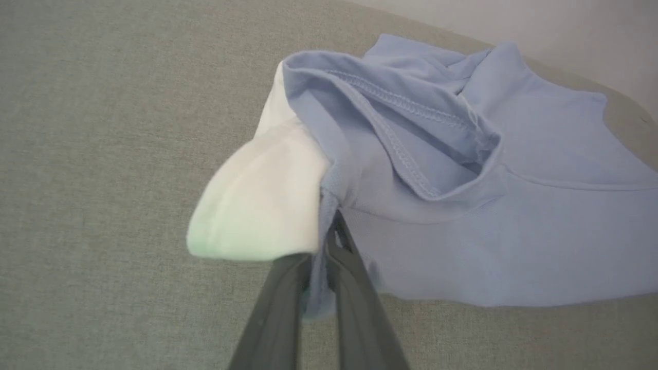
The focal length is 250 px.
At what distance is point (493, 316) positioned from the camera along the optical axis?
0.652ft

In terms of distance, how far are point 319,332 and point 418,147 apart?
167mm

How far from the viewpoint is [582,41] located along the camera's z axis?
493mm

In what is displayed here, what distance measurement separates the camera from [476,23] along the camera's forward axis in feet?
1.574

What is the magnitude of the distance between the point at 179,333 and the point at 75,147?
148 millimetres

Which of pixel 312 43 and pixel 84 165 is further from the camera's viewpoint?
pixel 312 43

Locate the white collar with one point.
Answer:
[257,211]

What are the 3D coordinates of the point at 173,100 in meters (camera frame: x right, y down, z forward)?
(-0.124, -0.064, 0.202)

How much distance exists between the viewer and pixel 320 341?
16.8 centimetres

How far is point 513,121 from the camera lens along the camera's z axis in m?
0.285

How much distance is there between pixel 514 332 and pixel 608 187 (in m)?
0.218

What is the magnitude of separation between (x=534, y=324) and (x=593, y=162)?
21.7 centimetres

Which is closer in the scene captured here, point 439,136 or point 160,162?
point 160,162

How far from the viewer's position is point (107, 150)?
0.577 ft

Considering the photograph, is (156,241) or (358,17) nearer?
(156,241)

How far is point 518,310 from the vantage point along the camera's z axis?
0.206 meters

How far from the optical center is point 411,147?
22.2cm

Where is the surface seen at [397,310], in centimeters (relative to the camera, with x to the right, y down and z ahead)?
(5.1, 9.6, 18.4)
